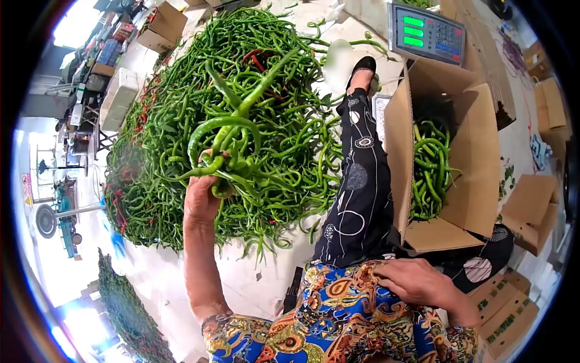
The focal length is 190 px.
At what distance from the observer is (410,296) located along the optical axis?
0.692 feet

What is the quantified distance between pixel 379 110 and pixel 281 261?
2.339ft

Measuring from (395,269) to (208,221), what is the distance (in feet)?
1.116

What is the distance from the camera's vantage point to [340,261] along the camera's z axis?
0.382m

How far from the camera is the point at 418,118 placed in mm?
391

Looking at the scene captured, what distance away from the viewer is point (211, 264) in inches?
12.61

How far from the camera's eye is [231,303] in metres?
0.867

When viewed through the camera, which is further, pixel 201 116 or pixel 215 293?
pixel 201 116

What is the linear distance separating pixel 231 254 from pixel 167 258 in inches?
22.10

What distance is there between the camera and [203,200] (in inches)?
11.05

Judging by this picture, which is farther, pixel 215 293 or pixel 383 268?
pixel 215 293

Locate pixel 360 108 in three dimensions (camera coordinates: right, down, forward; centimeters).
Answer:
(16.4, -19.2, 42.4)

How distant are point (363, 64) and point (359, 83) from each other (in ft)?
0.387

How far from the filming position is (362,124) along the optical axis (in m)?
0.379

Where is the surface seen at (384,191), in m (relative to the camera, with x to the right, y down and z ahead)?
(0.181, 0.016, 0.346)

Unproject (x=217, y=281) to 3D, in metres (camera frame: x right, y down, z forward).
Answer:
(-0.165, 0.206, 0.326)

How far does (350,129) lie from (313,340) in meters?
0.412

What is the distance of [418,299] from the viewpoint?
0.667 feet

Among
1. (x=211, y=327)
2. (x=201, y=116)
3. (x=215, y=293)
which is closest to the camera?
(x=211, y=327)

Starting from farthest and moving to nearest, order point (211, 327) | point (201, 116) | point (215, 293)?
point (201, 116), point (215, 293), point (211, 327)

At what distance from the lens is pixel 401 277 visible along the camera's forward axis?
232 millimetres

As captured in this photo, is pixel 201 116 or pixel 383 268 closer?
pixel 383 268

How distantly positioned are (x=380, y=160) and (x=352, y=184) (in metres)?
0.070
